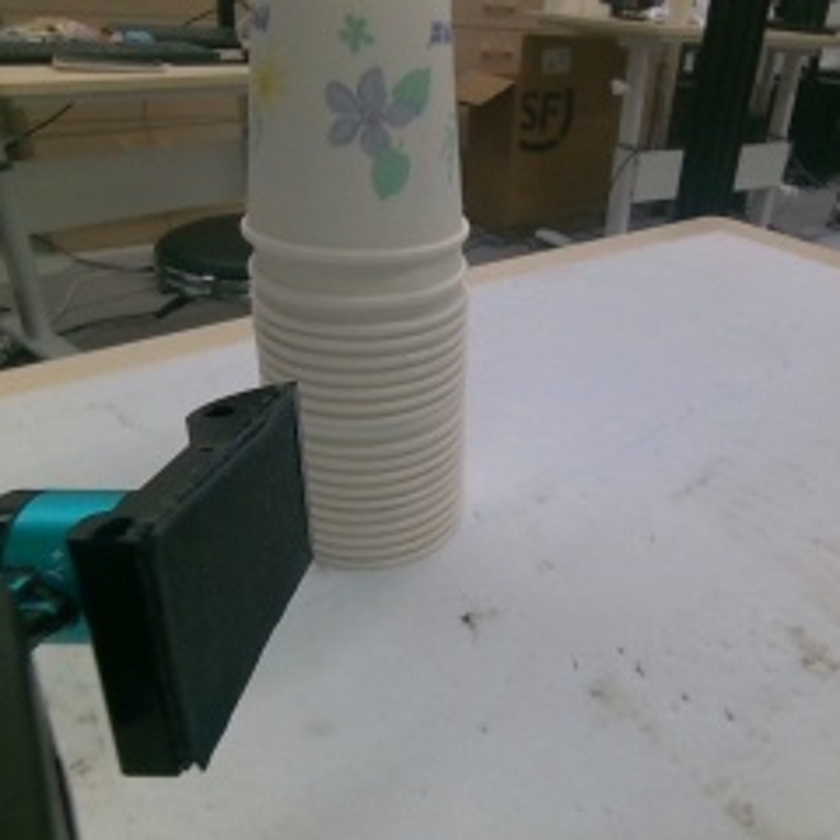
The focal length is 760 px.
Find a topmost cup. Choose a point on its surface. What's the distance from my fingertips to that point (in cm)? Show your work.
Where the fingertips would meet: pixel (599, 461), depth ≈ 11.2 cm
Topmost cup: pixel (355, 166), depth ≈ 20.8 cm
Ahead = object depth - fingertip depth = 20.8 - 11.2 = 9.6 cm
Right of the fingertips ≈ -5.8 cm
Down from the fingertips ≈ -7.5 cm
Distance = sqrt(ahead^2 + right^2 + down^2) = sqrt(9.6^2 + (-5.8)^2 + (-7.5)^2) = 13.5 cm
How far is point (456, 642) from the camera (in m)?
0.247
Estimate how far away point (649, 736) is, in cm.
22.1
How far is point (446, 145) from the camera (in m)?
0.226
